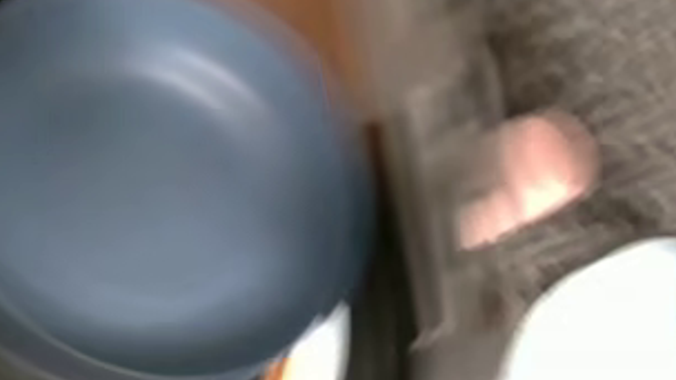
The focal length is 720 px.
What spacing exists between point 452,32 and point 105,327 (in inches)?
9.61

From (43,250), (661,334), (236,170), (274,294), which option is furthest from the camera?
(236,170)

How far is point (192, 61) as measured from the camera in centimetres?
41.7

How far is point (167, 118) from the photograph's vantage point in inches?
16.45

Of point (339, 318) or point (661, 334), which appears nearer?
point (661, 334)

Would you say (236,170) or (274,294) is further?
(236,170)

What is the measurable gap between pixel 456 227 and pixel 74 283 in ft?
0.663

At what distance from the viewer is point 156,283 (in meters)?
0.385

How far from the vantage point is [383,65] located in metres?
0.472

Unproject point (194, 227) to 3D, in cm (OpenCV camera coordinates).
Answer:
(-7.4, 2.1, 40.6)

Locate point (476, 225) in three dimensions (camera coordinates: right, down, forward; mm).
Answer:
(81, 21, 414)

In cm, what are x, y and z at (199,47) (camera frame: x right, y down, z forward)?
(-7.2, -7.6, 41.3)

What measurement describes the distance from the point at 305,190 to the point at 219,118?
6.4 centimetres

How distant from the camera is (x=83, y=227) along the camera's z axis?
1.239 feet

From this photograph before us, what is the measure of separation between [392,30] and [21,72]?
0.210 metres

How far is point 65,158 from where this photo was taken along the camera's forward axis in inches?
15.09

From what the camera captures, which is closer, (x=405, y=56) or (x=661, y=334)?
(x=661, y=334)

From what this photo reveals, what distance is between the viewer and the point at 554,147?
0.427 m

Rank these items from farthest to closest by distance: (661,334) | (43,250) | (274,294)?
(274,294) → (43,250) → (661,334)

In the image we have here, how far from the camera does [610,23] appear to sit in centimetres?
59.9

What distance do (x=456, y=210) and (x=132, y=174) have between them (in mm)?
178

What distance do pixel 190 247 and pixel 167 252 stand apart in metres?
0.012

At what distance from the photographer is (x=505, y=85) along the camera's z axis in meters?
0.493
